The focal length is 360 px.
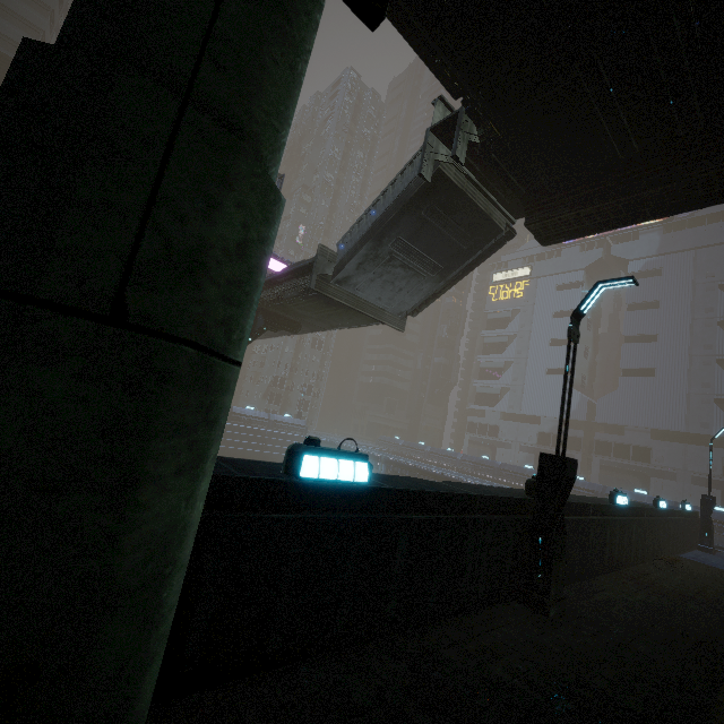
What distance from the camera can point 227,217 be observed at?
3.54 feet

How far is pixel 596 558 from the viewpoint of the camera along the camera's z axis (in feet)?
33.8

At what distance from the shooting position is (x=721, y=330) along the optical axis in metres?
54.6

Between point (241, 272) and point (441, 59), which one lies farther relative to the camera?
point (441, 59)

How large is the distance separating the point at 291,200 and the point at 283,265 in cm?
5707

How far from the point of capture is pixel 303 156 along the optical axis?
259 feet

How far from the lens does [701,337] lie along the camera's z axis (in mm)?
56062

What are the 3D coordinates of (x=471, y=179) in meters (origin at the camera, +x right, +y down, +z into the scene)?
(3.81, -6.38, 12.65)

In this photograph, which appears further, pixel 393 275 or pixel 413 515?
pixel 393 275

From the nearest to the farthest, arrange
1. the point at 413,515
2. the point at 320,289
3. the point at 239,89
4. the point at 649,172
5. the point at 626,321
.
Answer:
1. the point at 239,89
2. the point at 413,515
3. the point at 649,172
4. the point at 320,289
5. the point at 626,321

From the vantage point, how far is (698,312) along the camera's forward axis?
188 feet

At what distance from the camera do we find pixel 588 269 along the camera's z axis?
241 feet

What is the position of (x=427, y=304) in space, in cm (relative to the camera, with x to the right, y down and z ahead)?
(313, -275, 1744)

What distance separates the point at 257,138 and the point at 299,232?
73139 millimetres

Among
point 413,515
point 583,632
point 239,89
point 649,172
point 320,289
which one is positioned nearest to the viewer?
point 239,89

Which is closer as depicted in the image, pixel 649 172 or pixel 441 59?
pixel 441 59

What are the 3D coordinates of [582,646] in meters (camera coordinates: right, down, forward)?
(3.67, 4.74, 6.04)

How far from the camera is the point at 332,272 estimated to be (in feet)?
49.2

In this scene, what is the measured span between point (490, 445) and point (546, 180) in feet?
241

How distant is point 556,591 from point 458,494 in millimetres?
3028

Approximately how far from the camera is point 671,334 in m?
59.0

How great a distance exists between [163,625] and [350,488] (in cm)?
390

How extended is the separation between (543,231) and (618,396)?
6344 centimetres
